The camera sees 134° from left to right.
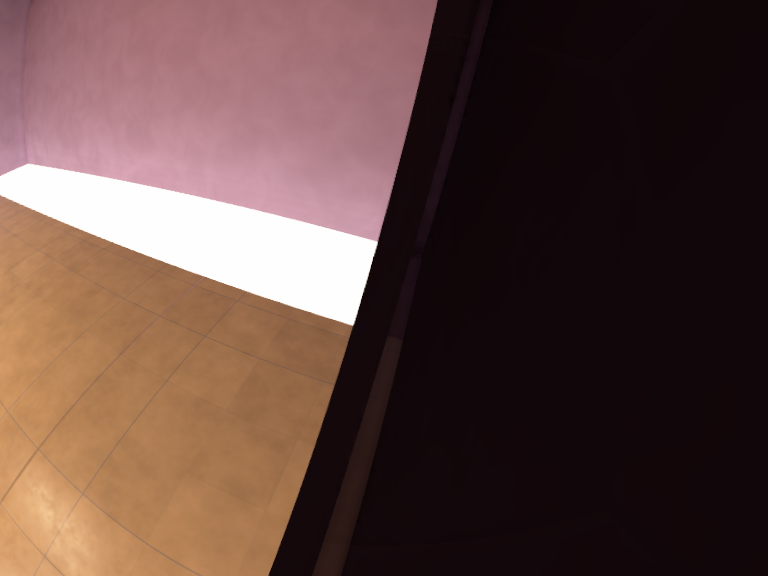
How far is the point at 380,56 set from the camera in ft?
5.815

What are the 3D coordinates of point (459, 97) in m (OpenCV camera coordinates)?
(0.486, -1.225, 1.828)

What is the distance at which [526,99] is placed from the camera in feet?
0.988

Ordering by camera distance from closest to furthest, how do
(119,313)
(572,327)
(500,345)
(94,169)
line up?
(572,327) → (500,345) → (119,313) → (94,169)

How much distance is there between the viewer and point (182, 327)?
1352 mm

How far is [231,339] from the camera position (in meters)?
1.380

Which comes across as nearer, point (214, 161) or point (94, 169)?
point (214, 161)

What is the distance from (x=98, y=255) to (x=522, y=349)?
2.451 m

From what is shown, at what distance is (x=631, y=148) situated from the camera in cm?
10.1

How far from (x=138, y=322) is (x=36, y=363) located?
1.997 feet

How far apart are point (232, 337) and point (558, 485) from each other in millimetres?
1512

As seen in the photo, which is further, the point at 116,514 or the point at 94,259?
the point at 94,259

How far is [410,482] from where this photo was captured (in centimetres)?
34.8

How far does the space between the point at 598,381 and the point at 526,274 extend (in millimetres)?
118

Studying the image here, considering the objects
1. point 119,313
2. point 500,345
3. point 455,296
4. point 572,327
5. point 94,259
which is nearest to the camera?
point 572,327

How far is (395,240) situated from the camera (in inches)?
1.45

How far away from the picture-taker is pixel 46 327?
1037 mm

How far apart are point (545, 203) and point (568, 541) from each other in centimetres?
19.4

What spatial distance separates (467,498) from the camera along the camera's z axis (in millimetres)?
172

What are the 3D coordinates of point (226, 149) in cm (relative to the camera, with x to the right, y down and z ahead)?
(-128.5, -113.0, 230.3)

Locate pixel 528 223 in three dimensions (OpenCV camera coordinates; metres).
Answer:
(0.108, -0.048, 0.225)

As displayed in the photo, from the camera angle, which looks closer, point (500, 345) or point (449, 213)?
point (500, 345)

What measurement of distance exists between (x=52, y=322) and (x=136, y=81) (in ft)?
7.970
